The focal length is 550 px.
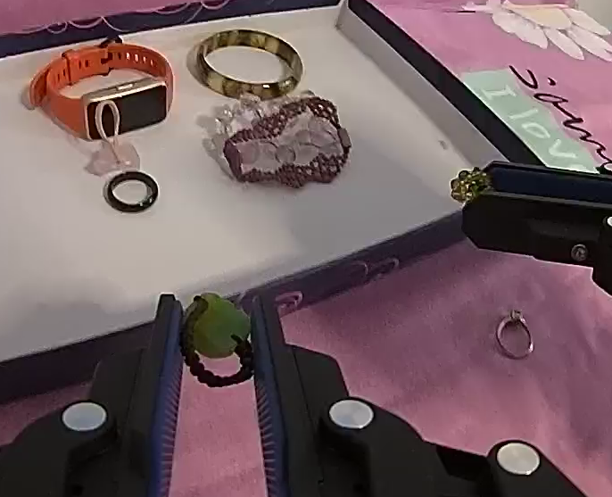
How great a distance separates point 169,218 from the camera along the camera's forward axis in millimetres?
226

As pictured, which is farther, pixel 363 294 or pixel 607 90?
pixel 607 90

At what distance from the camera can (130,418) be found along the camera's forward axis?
81 millimetres

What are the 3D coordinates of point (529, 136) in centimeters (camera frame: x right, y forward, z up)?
(14.4, 32.4, 6.5)

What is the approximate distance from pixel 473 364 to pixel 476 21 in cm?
31.9

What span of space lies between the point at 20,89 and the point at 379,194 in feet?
0.638

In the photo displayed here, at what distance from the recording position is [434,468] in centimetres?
7.4

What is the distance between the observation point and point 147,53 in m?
0.270

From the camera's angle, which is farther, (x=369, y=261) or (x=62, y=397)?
(x=369, y=261)

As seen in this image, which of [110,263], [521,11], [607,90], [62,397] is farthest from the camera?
[521,11]

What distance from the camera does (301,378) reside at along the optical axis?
0.310 ft

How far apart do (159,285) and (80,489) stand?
0.462 feet

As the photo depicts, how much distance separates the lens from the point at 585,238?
14.2 centimetres

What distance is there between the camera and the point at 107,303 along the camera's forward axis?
0.195 m

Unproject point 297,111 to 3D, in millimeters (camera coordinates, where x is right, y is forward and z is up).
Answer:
(-3, 264, 67)

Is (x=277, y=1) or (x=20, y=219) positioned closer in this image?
(x=20, y=219)

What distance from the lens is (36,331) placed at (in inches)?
7.08

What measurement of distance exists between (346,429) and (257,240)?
15.5cm

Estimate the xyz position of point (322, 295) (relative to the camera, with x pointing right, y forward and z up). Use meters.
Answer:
(0.007, 0.213, -0.018)

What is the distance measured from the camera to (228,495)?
0.539 feet

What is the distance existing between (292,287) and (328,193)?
0.254 ft

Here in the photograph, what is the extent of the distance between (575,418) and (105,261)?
20.6 centimetres

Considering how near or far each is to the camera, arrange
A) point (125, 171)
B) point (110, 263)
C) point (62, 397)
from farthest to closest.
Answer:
1. point (125, 171)
2. point (110, 263)
3. point (62, 397)
